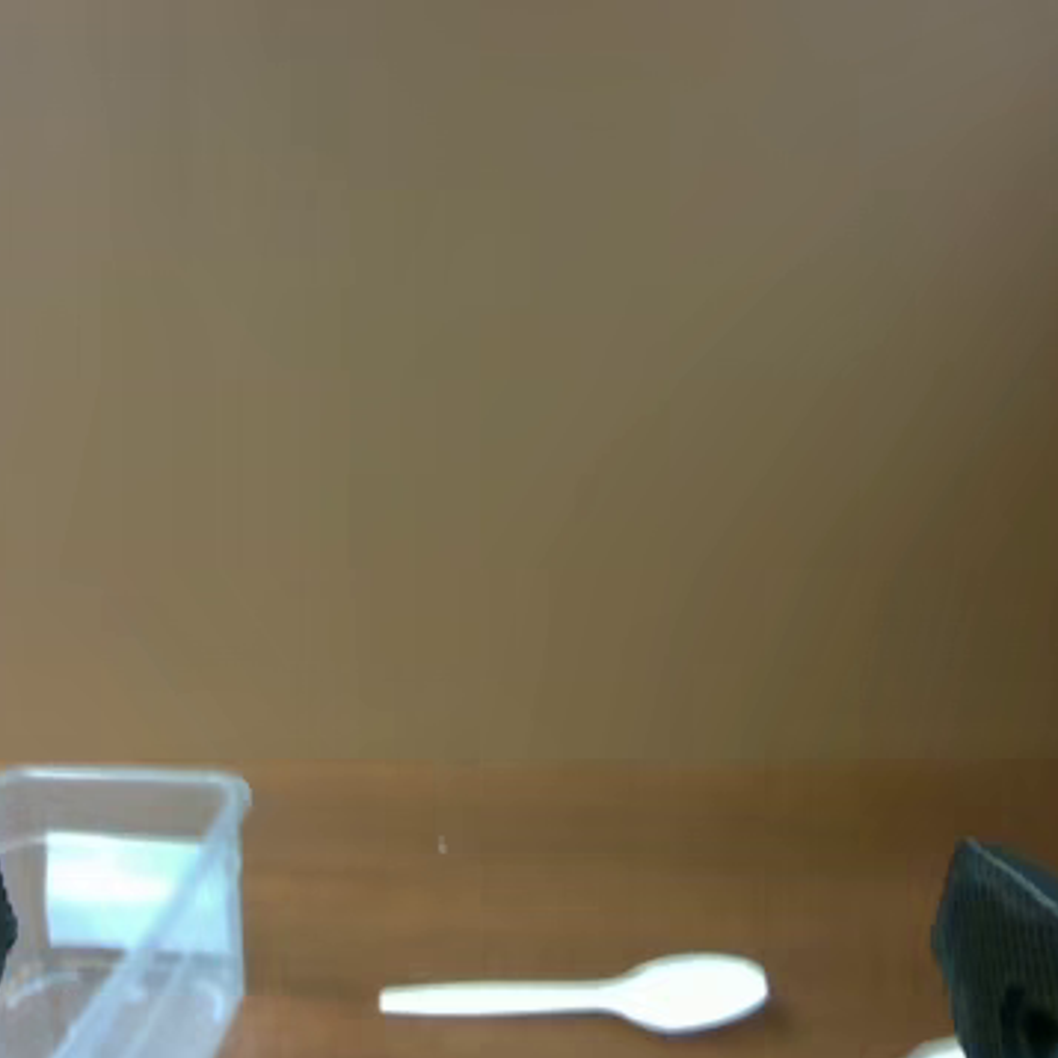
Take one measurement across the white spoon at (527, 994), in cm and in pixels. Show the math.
Real size ≈ 16.8 cm
Edge pixels: (380, 994), (766, 994)
Size in the image = 766 - 380 = 386 px
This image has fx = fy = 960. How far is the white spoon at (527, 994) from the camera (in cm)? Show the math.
Distance = focal length * real size / size in the image = 960 * 16.8 / 386 = 41.8 cm
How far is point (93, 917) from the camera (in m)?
0.451
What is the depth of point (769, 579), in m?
0.602
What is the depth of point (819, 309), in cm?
55.8
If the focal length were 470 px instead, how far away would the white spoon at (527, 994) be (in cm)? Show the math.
Distance = focal length * real size / size in the image = 470 * 16.8 / 386 = 20.5 cm
